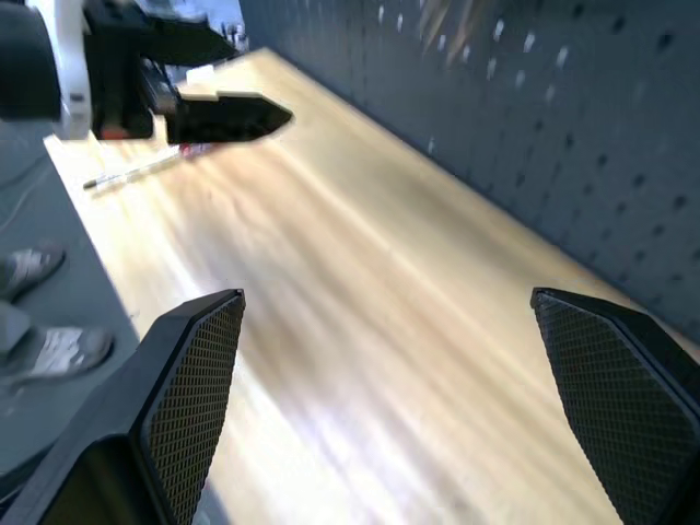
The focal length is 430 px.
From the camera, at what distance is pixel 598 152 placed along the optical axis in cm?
25.8

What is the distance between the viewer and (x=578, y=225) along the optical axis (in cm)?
30.0

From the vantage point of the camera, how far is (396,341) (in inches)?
11.26

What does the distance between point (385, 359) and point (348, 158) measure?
0.212 m

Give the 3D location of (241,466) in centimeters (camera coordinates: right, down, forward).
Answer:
(-5.9, 11.8, 24.5)

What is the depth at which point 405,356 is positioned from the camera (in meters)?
0.279

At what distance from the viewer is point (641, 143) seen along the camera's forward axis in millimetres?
235

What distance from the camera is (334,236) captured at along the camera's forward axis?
1.159 feet

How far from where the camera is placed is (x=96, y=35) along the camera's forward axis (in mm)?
182

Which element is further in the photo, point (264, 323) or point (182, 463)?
point (264, 323)

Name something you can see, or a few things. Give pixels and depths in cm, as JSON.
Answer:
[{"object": "slim screwdriver", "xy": [138, 171], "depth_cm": 43.2}]

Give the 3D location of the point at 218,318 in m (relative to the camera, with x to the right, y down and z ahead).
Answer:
(-0.025, 0.012, 0.087)

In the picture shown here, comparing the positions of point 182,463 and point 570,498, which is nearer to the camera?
point 182,463

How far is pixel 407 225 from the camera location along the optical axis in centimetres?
35.1

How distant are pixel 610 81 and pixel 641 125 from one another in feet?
0.095

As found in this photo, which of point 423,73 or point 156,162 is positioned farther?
point 156,162

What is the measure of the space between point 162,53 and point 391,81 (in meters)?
0.209

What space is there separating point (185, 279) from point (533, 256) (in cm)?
27.0
